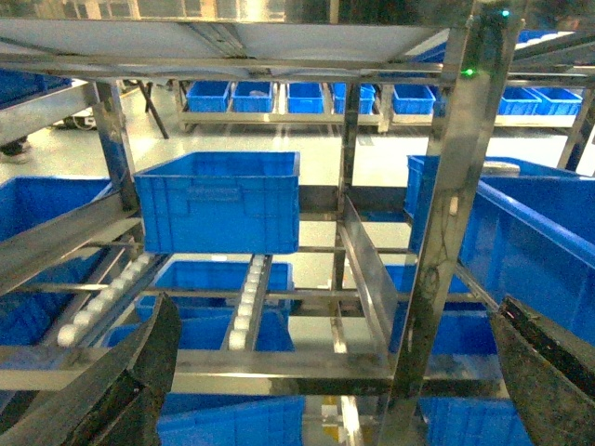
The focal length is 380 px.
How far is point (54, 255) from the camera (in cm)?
79.6
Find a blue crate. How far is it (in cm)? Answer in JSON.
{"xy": [207, 202], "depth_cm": 72.3}
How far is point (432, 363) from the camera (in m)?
0.475
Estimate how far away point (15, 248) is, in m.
0.726
